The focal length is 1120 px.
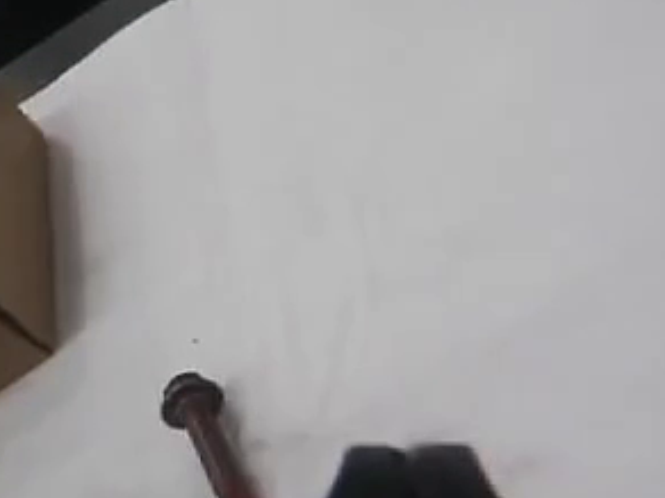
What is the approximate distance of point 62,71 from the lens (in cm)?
57.0

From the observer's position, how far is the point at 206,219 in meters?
0.426

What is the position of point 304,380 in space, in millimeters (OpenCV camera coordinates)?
(-9, 41, 349)

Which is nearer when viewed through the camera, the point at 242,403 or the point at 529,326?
the point at 529,326

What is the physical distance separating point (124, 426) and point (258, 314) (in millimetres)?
58

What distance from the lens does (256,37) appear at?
1.589 ft

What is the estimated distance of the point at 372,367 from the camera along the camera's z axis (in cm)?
33.7

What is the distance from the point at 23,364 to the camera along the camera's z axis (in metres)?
0.424

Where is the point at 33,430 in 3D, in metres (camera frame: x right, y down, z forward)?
(-0.104, 0.064, 0.404)

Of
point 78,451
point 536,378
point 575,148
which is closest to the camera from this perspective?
point 536,378

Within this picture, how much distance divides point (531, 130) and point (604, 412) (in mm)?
110

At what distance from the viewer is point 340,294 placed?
362 mm

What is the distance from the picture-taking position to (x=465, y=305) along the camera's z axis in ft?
1.084

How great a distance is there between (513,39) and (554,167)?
0.223 ft

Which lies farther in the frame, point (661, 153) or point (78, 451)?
point (78, 451)

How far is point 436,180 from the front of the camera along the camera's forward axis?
370 millimetres

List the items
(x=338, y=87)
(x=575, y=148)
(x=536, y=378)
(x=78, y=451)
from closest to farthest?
(x=536, y=378) → (x=575, y=148) → (x=78, y=451) → (x=338, y=87)

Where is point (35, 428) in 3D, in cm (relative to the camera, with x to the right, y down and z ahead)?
(-10.4, 6.3, 40.4)

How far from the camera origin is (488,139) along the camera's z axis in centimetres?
36.8

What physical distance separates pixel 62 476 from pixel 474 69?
0.647 ft

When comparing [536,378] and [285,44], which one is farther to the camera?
[285,44]

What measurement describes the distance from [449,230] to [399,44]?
0.104m

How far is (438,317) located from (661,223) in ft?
0.233
